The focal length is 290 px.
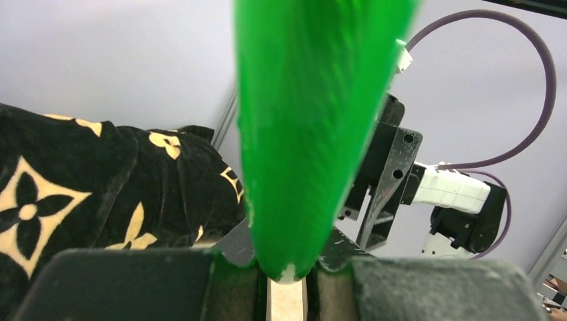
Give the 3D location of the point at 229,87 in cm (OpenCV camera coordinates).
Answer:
(-21.2, -26.2, 103.3)

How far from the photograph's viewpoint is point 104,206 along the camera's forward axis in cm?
46.4

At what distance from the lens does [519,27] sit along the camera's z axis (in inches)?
28.77

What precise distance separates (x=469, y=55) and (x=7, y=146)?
100.6 cm

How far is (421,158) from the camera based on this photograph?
32.13 inches

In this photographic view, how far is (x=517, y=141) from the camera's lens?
0.729 meters

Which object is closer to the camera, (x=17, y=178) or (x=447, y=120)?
(x=17, y=178)

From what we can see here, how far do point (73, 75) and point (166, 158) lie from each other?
0.854ft

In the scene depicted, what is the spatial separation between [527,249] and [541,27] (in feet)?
1.820

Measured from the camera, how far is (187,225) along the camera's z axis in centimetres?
66.5

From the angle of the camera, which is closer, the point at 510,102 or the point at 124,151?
the point at 124,151

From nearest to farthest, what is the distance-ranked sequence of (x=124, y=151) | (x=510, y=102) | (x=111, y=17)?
1. (x=124, y=151)
2. (x=111, y=17)
3. (x=510, y=102)

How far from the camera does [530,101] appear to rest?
28.39 inches

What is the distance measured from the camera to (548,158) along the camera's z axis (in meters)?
0.704

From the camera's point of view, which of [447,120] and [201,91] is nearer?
[447,120]

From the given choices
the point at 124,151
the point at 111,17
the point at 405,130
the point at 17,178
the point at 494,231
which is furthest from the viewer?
the point at 111,17

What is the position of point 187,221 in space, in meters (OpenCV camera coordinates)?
(-0.231, 0.140, 0.661)

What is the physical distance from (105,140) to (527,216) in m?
0.981

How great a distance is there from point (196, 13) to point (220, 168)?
0.433 m

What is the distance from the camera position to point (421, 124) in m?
0.816

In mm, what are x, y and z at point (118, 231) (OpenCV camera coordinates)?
(-293, 122, 495)

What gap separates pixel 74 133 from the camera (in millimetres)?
513
